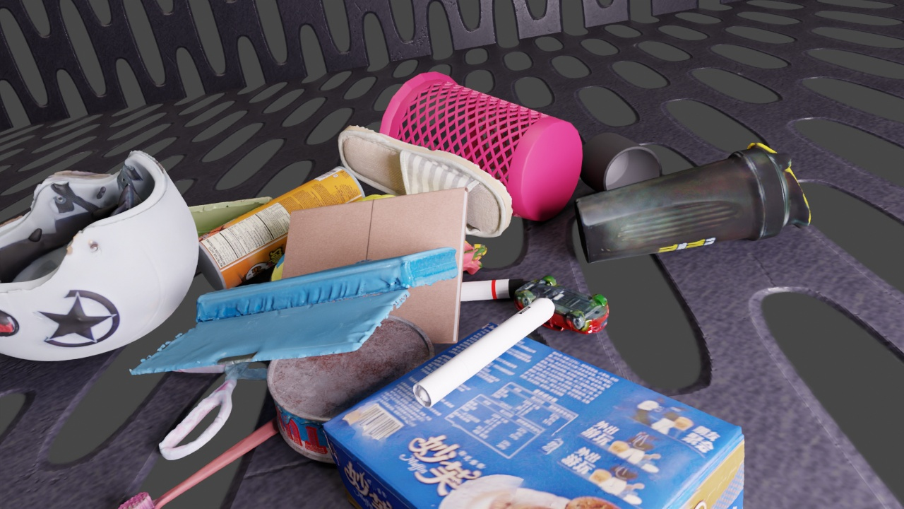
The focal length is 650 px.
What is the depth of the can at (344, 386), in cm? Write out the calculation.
Opposite edges: (407, 321), (289, 446)
True span across the view ≈ 13.6 cm
Span in the image = √((407 − 289)² + (446 − 321)²) = 172 px
Distance from the camera = focal length × true span / span in the image = 650 × 13.6 / 172 = 51.4 cm
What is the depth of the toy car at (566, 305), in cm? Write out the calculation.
Opposite edges: (514, 291), (606, 324)
True span across the view ≈ 8.9 cm
Span in the image = √((606 − 514)² + (324 − 291)²) = 98 px
Distance from the camera = focal length × true span / span in the image = 650 × 8.9 / 98 = 59.0 cm
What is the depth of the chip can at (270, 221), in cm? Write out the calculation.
Opposite edges: (199, 269), (361, 188)
True span across the view ≈ 23.3 cm
Span in the image = √((361 − 199)² + (269 − 188)²) = 181 px
Distance from the camera = focal length × true span / span in the image = 650 × 23.3 / 181 = 83.7 cm
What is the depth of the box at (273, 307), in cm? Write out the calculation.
Opposite edges: (131, 372), (454, 251)
True span across the view ≈ 28.4 cm
Span in the image = √((454 − 131)² + (372 − 251)²) = 345 px
Distance from the camera = focal length × true span / span in the image = 650 × 28.4 / 345 = 53.5 cm
